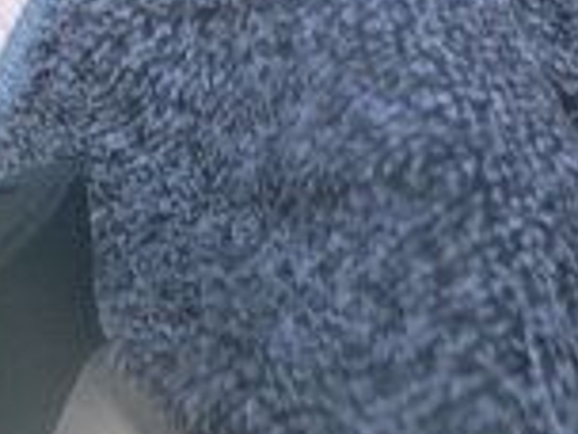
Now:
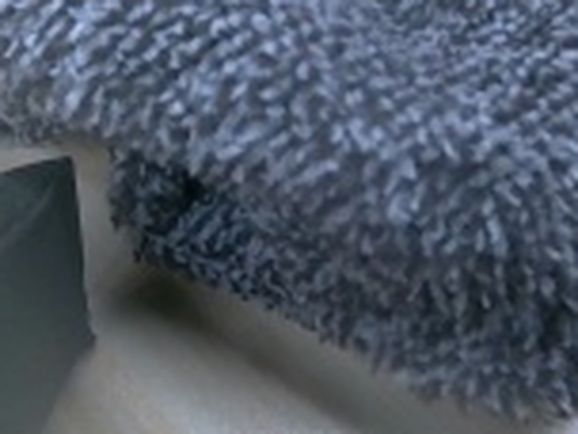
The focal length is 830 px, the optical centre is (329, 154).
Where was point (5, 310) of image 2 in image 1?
on the gripper
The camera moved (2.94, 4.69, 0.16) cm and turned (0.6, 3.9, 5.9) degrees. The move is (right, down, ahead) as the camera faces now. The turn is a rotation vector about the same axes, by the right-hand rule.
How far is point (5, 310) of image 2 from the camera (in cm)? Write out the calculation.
In image 1: it moves with the camera, so can't triangulate
Depth ≈ 7.2 cm
